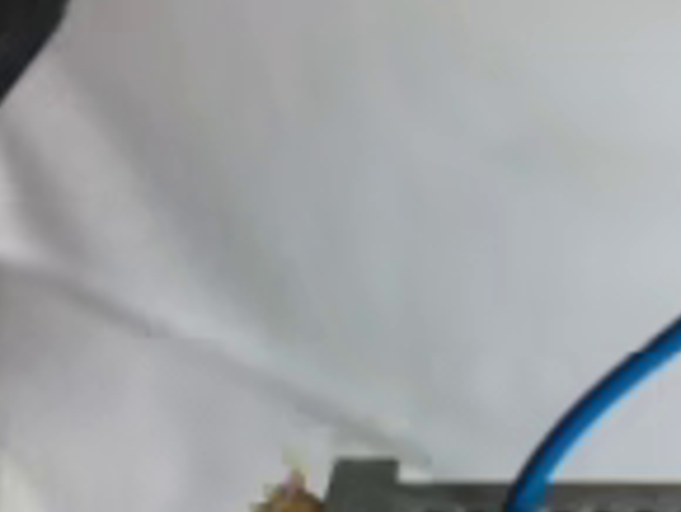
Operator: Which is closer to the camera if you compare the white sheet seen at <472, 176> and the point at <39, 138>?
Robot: The white sheet seen at <472, 176>, I think.
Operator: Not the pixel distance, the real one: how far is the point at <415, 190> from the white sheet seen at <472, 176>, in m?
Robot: Roughly 0.023 m in a straight line.
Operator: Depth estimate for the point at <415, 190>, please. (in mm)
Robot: Its depth is about 450 mm.
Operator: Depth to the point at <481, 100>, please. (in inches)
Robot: About 16.7 in.
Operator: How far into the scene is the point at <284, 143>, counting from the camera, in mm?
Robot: Around 480 mm.
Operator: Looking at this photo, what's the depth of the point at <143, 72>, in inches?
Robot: Its depth is about 20.2 in.
